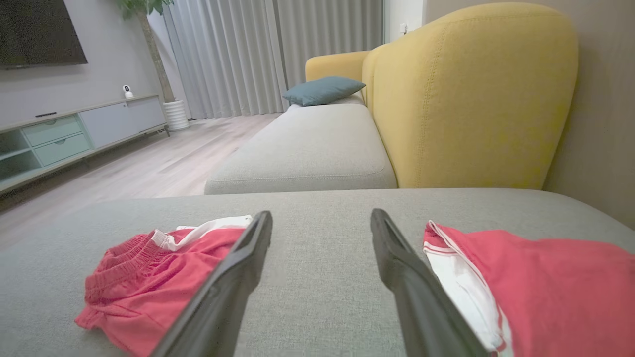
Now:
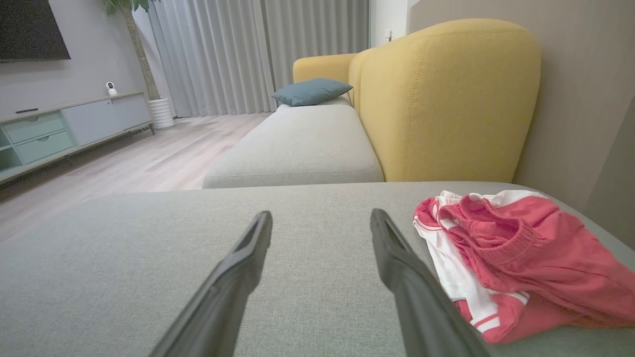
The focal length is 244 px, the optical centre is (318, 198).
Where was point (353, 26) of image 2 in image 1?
[367, 23]
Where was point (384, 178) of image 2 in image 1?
[396, 183]
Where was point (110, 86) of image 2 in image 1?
[126, 89]
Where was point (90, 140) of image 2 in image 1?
[106, 142]
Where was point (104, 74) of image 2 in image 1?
[121, 78]
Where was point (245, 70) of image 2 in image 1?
[258, 71]
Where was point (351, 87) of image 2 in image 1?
[364, 85]
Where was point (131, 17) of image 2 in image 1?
[146, 21]
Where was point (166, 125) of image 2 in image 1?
[181, 127]
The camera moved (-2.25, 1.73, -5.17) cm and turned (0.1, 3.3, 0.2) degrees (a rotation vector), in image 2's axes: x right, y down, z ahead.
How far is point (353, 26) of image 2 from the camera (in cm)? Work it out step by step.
In image 1: (367, 23)
Lens distortion: small
Corrected for the turn = (367, 23) rotated by (-0.1, -3.3, -0.2) degrees = (352, 25)
Parallax in x = 352 - 353 = -1 px, too small to triangulate
Estimated depth: about 319.5 cm
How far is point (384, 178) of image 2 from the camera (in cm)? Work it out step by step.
In image 1: (396, 183)
Lens distortion: small
Corrected for the turn = (396, 183) rotated by (-0.1, -3.3, -0.2) degrees = (381, 183)
Parallax in y = 183 - 178 = 5 px, too small to triangulate
Estimated depth: about 74.2 cm
